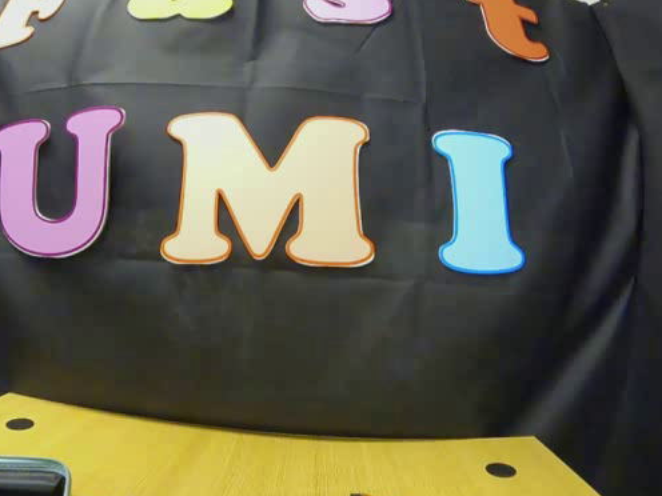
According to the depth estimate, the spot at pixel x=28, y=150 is 27 inches from the camera.
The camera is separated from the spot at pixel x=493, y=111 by 33 inches.
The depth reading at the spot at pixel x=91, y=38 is 30 inches.
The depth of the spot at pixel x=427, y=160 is 32 inches.
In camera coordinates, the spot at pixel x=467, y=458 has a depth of 26 inches.
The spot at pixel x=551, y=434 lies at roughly 31 inches from the camera.
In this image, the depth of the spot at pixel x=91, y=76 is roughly 30 inches.
